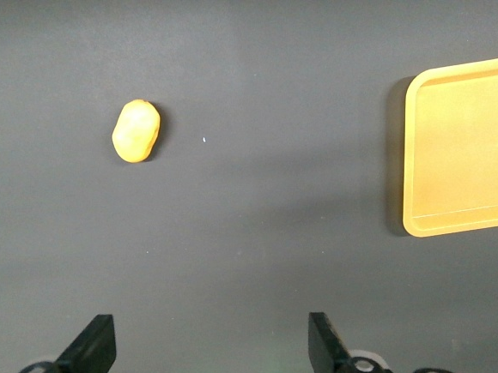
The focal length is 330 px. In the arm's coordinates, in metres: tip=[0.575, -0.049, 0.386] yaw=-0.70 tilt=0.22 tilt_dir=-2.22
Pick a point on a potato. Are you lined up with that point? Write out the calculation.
Potato: pixel (138, 123)
Where the gripper would land: (223, 174)
Offset right in the picture ≈ -0.115 m
Offset up in the picture ≈ 0.085 m
Picture right, in the arm's axes = (cos(yaw), sin(yaw)) = (cos(-0.70), sin(-0.70)) = (0.765, -0.644)
Picture up, in the arm's axes = (-sin(yaw), cos(yaw)) = (0.644, 0.765)
Move = offset right × picture right + offset up × picture up = -0.115 × (0.765, -0.644) + 0.085 × (0.644, 0.765) = (-0.033, 0.139) m
Target = tip + move = (0.575, -0.049) + (-0.033, 0.139) = (0.542, 0.090) m
Length of the move = √((-0.033)² + 0.139²) = 0.143 m
Lined up (within 0.02 m)? 0.143 ≥ 0.02, so no
